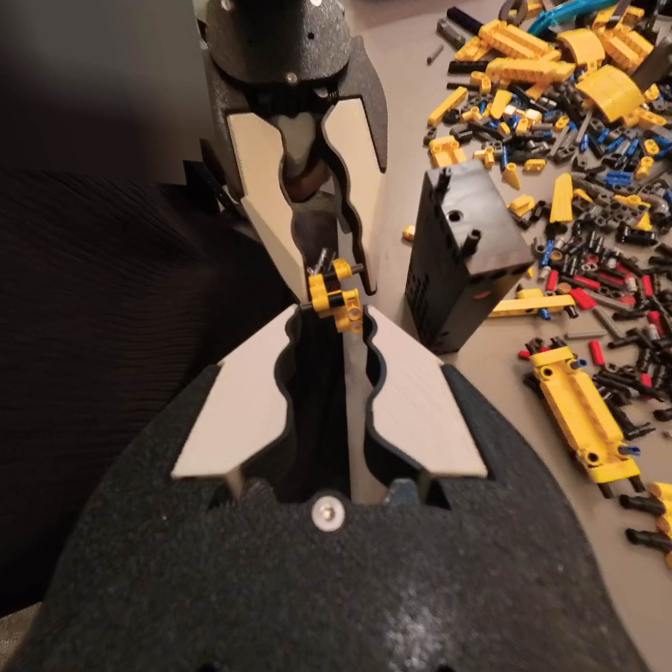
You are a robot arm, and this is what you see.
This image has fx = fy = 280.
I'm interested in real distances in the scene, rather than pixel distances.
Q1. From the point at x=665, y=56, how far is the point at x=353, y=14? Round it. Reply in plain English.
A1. The real-world distance between the point at x=665, y=56 and the point at x=353, y=14 is approximately 35 centimeters.

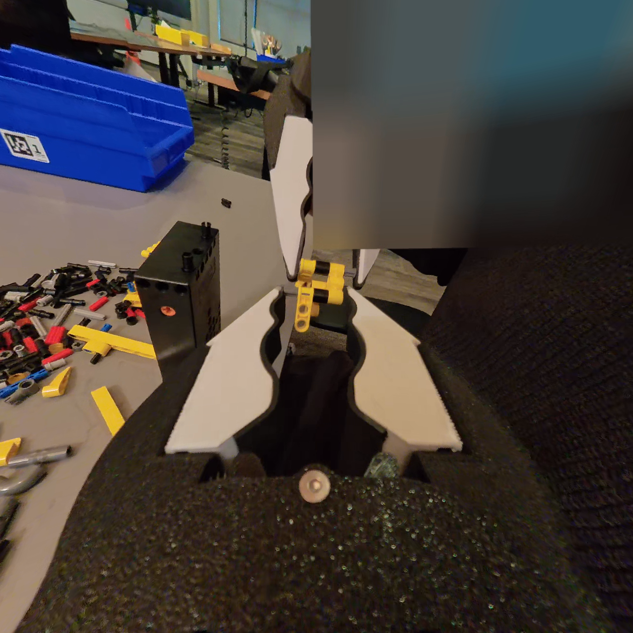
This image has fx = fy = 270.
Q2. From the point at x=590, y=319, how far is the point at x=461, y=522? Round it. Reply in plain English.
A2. The real-world distance between the point at x=590, y=319 and the point at x=461, y=522 is approximately 15 centimeters.

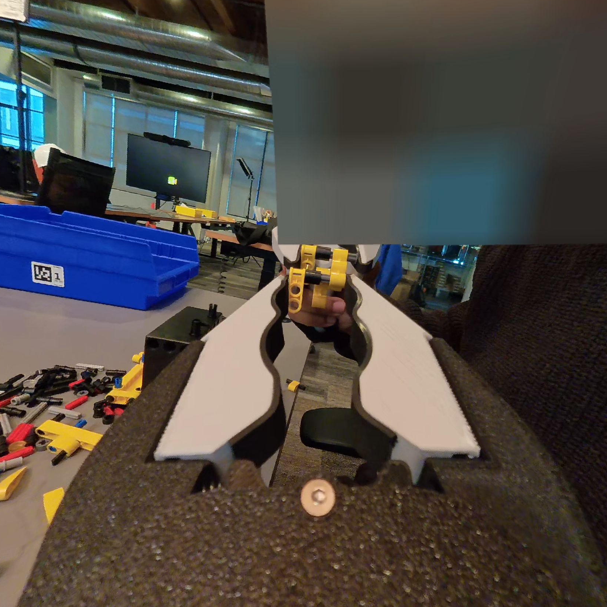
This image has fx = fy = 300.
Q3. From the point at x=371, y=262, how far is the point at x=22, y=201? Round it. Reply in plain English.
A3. The real-world distance between the point at x=371, y=262 and the point at x=22, y=201 is approximately 236 centimeters.

